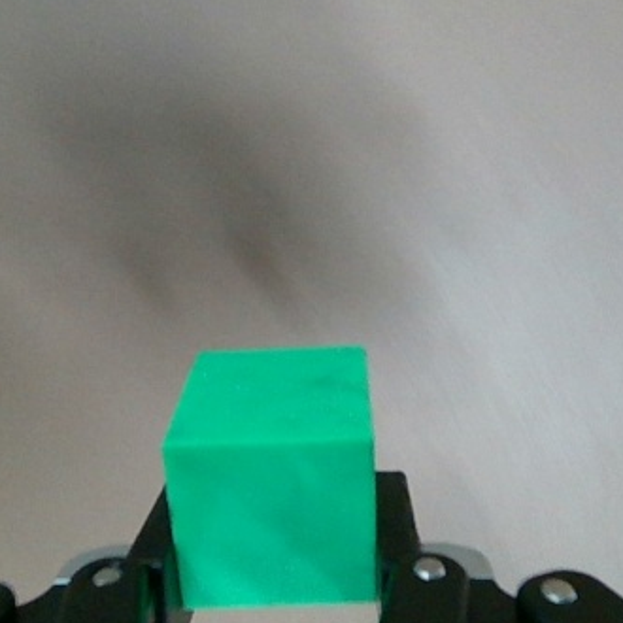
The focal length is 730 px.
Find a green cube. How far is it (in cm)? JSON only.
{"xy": [269, 438], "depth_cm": 12.6}
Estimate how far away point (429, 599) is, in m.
0.108
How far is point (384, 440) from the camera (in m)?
0.266
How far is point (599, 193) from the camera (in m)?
0.255
